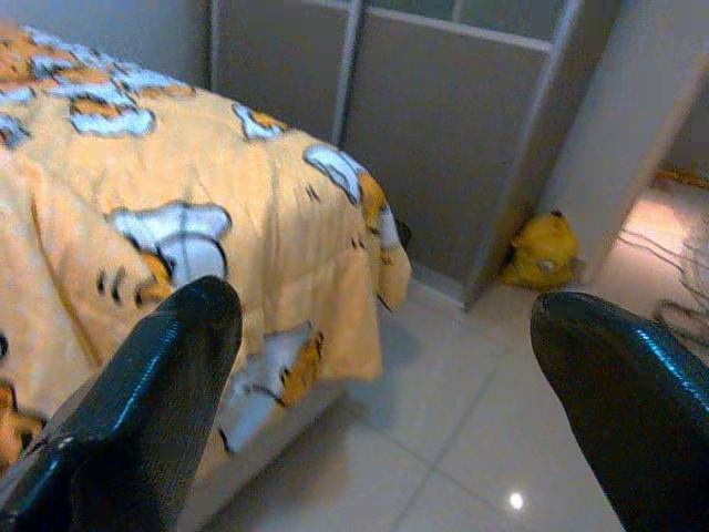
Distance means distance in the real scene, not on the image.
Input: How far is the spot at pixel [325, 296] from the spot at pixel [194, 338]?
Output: About 0.629 m.
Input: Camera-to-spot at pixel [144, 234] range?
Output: About 0.475 m.
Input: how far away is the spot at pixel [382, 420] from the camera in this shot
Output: About 1.029 m.
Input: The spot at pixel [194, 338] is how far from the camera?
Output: About 0.077 m.
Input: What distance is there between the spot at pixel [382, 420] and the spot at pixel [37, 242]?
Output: About 0.825 m.
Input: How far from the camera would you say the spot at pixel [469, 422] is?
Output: About 1.066 m.
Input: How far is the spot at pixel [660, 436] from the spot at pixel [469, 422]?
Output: About 1.089 m.
